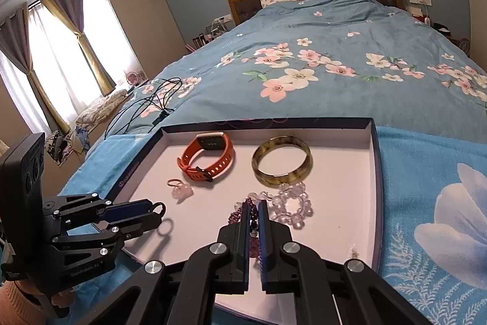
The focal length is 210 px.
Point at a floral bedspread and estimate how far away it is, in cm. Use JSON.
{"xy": [341, 54], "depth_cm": 60.3}
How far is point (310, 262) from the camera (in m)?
0.07
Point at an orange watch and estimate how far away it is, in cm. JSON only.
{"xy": [218, 141], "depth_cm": 24.9}
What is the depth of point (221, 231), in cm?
9.4
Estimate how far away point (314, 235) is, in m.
0.15
